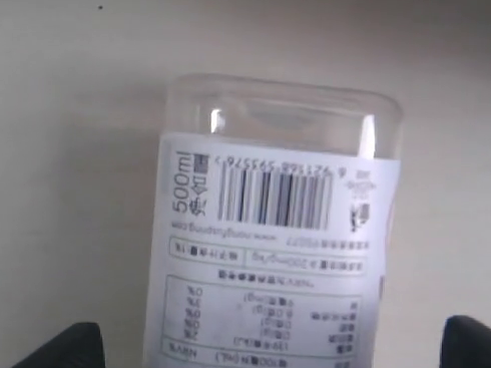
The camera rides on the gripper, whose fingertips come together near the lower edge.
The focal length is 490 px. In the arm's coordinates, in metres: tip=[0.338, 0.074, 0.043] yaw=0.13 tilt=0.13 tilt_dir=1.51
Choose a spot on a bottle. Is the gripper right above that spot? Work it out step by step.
Bottle: at (279, 172)
Spot straight below the gripper: (273, 357)
Gap right in the image ≈ 0.000 m
Gap up in the image ≈ 0.045 m
Image right, in the arm's axes = (cos(yaw), sin(yaw)) = (cos(0.13), sin(0.13)) = (0.992, 0.130)
Image up, in the arm's axes = (-sin(yaw), cos(yaw)) = (-0.130, 0.992)
Move = gap right · image right + gap up · image up = 0.000 · (0.992, 0.130) + 0.045 · (-0.130, 0.992) = (-0.006, 0.045) m
Target = tip + move = (0.338, 0.074) + (-0.006, 0.045) = (0.332, 0.119) m
Length of the move = √((-0.006)² + 0.045²) = 0.045 m
Lined up (within 0.02 m)? 0.045 ≥ 0.02, so no
